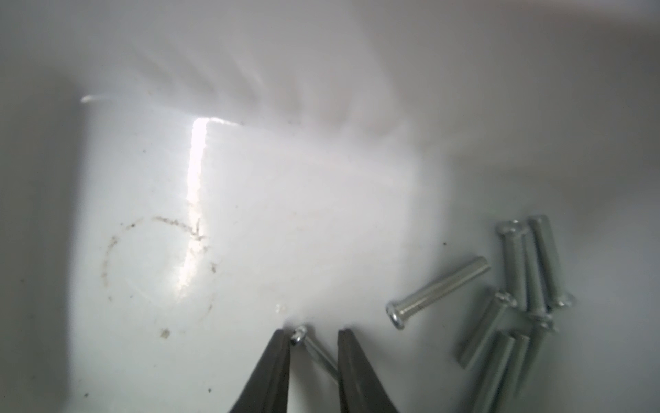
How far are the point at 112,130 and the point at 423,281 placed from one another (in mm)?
131

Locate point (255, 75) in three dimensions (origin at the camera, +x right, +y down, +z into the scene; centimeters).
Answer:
(-2.3, -4.4, 8.2)

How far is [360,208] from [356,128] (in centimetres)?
2.8

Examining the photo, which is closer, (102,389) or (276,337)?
(276,337)

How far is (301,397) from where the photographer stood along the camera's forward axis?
0.322ft

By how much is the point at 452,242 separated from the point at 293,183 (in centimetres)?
6.7

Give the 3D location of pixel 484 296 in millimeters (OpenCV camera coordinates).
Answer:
(67, 34, 95)

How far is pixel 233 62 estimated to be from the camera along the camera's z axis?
0.081 meters

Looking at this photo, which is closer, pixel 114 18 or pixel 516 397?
pixel 114 18

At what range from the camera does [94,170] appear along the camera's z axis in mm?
88

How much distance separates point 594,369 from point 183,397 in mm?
176

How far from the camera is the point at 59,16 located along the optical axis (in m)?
0.077

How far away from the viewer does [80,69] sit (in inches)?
3.18

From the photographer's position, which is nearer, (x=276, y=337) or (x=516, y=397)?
(x=276, y=337)

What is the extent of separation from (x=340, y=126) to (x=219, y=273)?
0.234 feet

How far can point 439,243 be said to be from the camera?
3.63 inches

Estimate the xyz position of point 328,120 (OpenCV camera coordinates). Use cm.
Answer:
(0.3, -3.0, 8.6)

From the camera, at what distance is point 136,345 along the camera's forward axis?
0.095m

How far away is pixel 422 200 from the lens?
90 mm

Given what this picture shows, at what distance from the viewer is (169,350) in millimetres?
95

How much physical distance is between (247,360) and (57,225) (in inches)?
3.53
